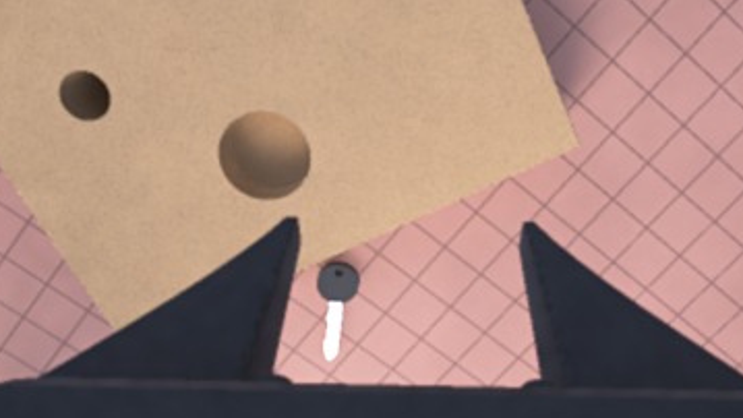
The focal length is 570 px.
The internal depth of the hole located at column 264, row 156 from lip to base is 0.017 meters.
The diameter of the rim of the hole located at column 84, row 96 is 0.019 meters.
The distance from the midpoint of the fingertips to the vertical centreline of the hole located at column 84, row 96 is 0.123 meters.
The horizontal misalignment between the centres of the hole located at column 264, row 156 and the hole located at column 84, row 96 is 0.069 meters.
